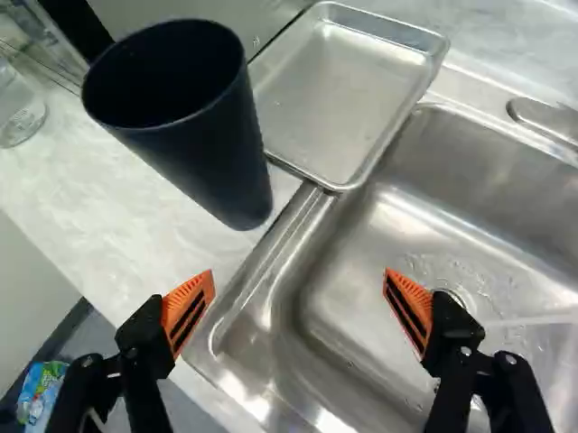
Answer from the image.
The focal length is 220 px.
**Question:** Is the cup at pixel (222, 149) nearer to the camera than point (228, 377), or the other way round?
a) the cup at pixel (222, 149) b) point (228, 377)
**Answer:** a

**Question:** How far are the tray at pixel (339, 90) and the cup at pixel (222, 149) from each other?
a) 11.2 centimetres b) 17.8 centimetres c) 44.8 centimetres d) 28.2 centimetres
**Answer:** d

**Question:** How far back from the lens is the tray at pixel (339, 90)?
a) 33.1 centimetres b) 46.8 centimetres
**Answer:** a

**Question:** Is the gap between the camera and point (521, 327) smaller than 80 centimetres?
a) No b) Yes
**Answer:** b

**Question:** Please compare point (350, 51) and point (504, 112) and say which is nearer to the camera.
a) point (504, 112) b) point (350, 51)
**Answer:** a

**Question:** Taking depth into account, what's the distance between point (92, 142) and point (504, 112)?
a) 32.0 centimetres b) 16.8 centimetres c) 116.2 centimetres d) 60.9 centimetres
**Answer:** d

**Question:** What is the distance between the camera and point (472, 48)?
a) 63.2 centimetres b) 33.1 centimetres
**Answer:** b

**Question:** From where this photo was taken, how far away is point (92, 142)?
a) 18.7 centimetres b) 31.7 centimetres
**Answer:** b

